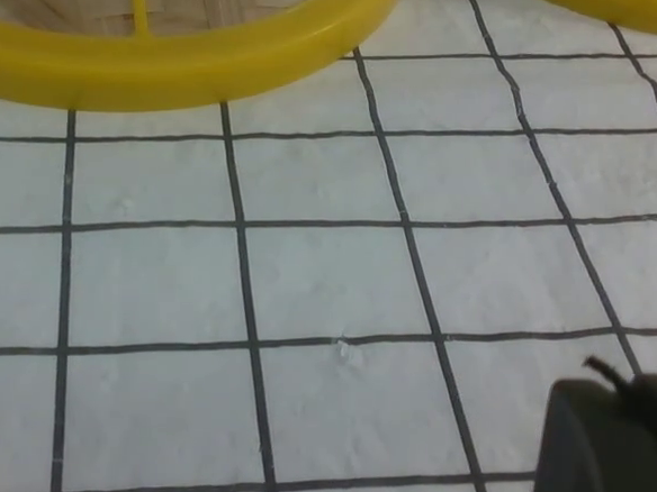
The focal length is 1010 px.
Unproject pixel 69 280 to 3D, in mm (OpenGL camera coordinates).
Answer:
(-68, -9, -262)

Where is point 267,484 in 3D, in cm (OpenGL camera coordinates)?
(-1.4, -5.4, -23.3)

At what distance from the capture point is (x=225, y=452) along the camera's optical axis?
0.236 m

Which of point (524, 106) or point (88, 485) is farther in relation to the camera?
point (524, 106)

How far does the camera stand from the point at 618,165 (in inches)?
12.75

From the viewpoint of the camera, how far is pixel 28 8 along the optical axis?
0.303 meters

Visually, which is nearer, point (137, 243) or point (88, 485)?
point (88, 485)

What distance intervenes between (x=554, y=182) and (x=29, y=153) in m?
0.157

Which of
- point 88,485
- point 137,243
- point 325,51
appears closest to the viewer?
point 88,485

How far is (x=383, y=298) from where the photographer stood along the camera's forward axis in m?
0.274

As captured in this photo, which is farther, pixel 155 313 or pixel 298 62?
pixel 298 62

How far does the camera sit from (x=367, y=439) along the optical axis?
0.803 feet

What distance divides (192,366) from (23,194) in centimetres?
7.5

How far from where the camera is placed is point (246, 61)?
31.1 centimetres

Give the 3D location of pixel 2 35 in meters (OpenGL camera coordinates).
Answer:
(-0.098, 0.064, -0.297)

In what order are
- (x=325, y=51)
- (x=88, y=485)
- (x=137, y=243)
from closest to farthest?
(x=88, y=485)
(x=137, y=243)
(x=325, y=51)

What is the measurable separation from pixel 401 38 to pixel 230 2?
66 millimetres

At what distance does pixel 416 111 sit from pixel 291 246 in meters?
0.074

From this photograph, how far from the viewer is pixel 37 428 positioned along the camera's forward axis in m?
0.232

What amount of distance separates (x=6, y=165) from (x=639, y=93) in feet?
0.681

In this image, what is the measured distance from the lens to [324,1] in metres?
0.331

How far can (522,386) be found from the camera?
0.860ft

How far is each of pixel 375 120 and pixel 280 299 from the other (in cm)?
8.1
